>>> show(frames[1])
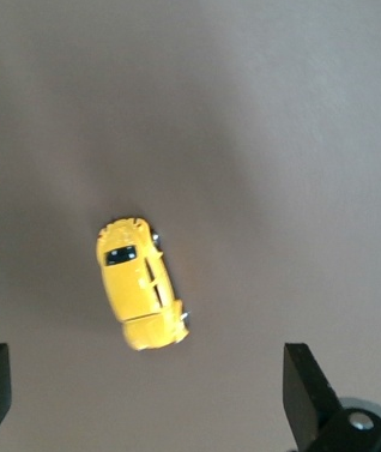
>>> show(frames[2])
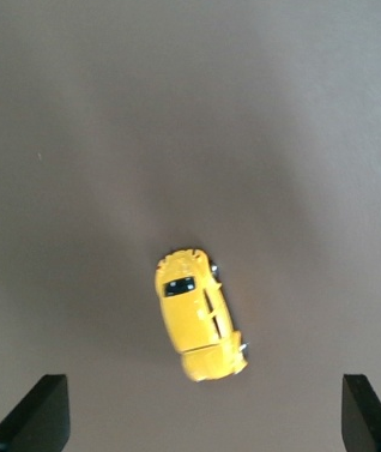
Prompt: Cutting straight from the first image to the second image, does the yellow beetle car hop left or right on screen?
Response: Right.

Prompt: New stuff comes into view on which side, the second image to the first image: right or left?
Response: Right.

